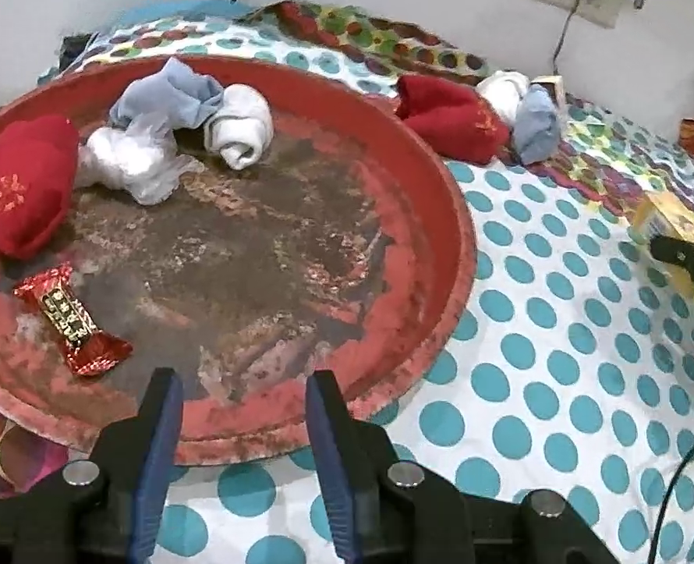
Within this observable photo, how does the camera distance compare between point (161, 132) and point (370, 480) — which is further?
point (161, 132)

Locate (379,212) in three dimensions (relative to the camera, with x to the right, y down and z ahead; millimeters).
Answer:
(22, -45, 316)

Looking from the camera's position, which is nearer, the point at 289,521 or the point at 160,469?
the point at 160,469

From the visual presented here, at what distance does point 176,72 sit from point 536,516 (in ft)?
0.980

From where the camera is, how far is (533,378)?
0.255 m

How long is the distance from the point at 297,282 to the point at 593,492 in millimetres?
203

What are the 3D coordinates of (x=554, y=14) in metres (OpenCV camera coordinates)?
(0.261, -0.300, 0.464)

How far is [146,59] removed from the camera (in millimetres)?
326

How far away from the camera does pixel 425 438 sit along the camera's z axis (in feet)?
0.718

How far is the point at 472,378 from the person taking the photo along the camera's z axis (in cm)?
24.7

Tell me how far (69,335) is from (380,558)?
0.577 ft

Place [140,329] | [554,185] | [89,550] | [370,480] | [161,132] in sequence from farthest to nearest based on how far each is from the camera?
[554,185] → [161,132] → [140,329] → [370,480] → [89,550]

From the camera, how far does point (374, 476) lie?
82 mm

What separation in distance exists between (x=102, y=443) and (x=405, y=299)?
0.208 meters

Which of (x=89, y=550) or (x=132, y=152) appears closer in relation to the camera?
(x=89, y=550)

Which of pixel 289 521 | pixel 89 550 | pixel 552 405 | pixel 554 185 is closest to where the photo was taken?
pixel 89 550

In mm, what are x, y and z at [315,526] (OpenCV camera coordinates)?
(-9, 102, 181)

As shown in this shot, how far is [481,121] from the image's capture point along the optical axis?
35.5 centimetres

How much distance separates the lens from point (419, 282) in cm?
28.1

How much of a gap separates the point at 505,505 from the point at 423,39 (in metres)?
0.530

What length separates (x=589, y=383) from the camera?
0.262m

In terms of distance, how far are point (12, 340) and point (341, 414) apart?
18.7cm

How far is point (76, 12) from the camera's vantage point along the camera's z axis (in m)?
0.454
